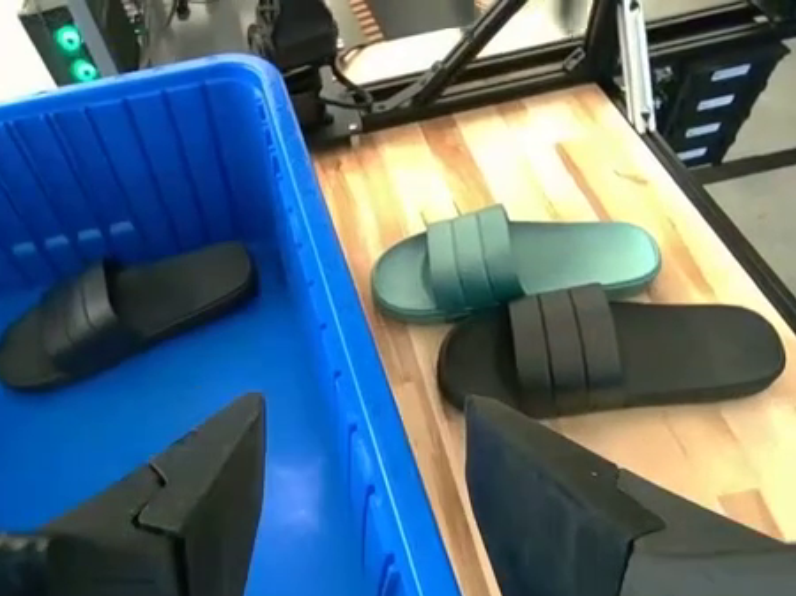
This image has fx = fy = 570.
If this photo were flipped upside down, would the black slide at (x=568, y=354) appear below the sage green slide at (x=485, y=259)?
no
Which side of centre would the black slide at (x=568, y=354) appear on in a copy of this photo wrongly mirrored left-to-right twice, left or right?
right
